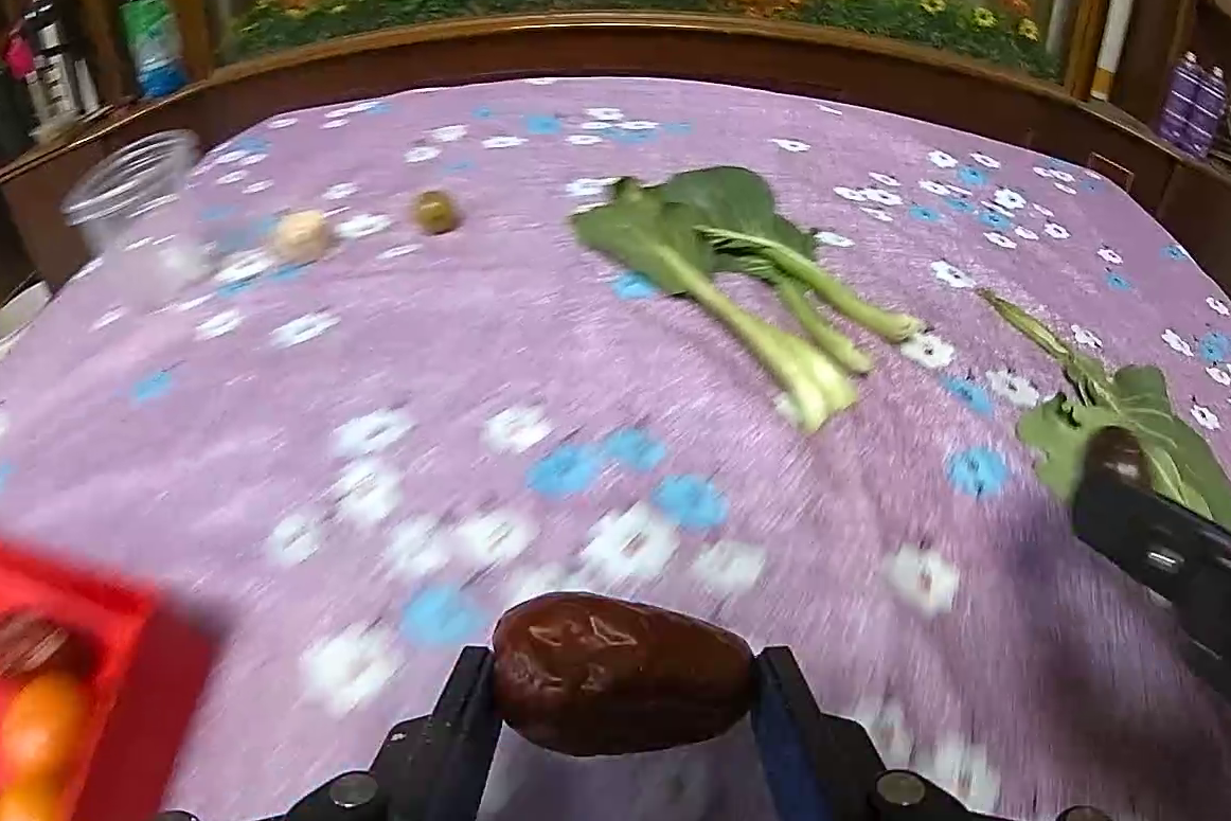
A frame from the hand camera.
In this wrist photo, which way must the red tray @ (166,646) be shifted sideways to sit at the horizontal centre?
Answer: right
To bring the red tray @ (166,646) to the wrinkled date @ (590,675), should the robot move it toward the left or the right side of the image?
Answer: right
